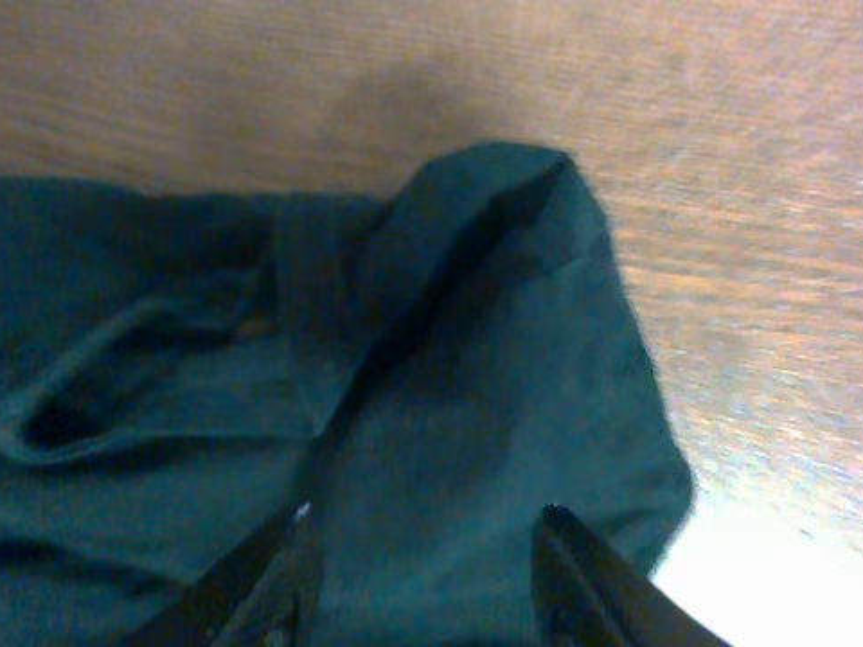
(1) How far apart are the fingertips and the garment at (150, 360)? Answer in cm. A rough figure will do.
Solution: about 11 centimeters
